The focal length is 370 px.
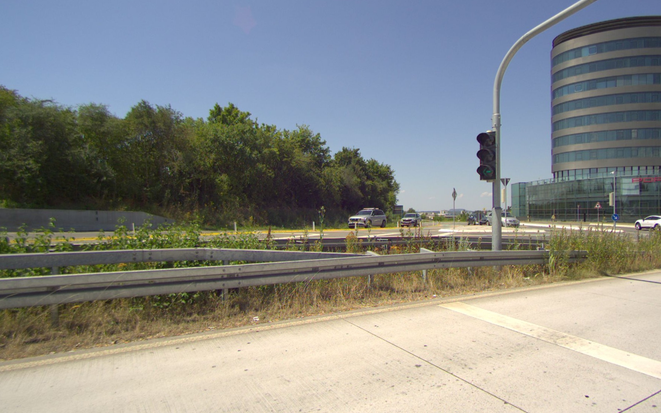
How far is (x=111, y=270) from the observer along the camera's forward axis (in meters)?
5.32

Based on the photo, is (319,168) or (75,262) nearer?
(75,262)

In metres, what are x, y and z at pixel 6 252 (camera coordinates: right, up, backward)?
(-4.16, -0.57, -4.80)

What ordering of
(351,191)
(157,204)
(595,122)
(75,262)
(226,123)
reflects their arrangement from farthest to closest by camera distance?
(595,122), (351,191), (226,123), (157,204), (75,262)

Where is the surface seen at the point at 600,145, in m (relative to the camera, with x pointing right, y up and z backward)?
(56.00, 12.10, -75.74)

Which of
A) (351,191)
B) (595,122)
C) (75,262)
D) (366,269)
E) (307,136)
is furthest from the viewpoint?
(595,122)

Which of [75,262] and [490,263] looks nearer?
[75,262]

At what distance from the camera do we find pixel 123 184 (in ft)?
78.1

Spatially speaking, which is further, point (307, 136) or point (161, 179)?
point (307, 136)

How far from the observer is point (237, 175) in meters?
30.2

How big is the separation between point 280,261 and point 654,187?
270ft

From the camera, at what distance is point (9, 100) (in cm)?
1959

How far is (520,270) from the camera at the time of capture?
30.0ft

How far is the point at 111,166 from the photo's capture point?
23222mm

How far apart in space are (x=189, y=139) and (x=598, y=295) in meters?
24.9

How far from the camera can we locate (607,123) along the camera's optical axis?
74873 millimetres

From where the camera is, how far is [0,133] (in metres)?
19.1

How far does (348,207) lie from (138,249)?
46305 mm

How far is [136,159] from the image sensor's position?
83.1 feet

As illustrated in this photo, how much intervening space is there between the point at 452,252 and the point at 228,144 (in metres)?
24.3

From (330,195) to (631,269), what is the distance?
34734 millimetres

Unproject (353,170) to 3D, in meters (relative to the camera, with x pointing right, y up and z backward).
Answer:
(3.25, 4.80, -51.03)

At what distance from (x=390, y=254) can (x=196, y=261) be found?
3.22 meters
